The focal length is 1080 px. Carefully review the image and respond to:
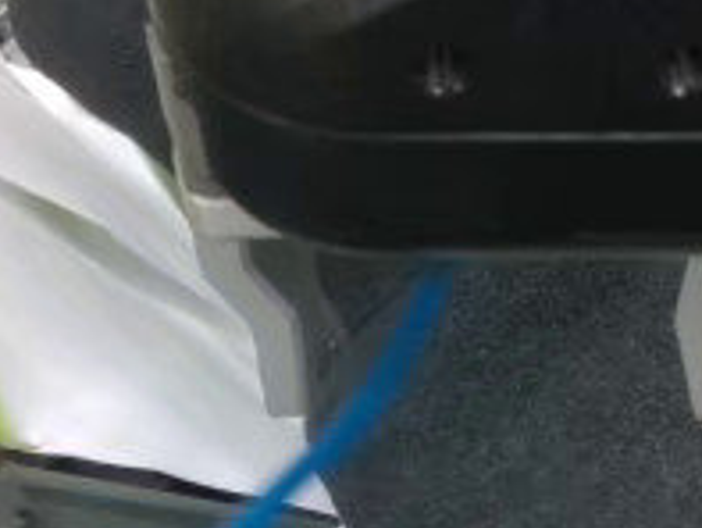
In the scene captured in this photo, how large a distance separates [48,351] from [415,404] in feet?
0.877

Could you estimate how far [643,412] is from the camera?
61.0cm

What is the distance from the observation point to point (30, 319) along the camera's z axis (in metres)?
0.501

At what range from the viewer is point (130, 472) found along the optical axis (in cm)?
47.0

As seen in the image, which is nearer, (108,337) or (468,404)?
(108,337)

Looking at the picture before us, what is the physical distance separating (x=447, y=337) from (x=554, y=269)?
0.268 ft

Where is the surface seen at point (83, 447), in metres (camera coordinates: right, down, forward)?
(-0.110, 0.076, 0.451)

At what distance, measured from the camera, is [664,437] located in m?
0.599

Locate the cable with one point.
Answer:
(351, 422)

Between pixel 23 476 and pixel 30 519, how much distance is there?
4.1cm

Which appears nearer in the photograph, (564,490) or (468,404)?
(564,490)

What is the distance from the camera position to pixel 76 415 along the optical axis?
46.6cm

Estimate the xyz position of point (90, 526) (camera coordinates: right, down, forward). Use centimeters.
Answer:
(-10.0, 10.1, 42.1)

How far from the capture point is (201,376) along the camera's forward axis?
64.6cm

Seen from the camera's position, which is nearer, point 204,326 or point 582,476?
point 582,476

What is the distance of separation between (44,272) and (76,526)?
7.22 inches

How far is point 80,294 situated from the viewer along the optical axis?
581 millimetres

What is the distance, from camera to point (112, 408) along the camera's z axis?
49.9 centimetres
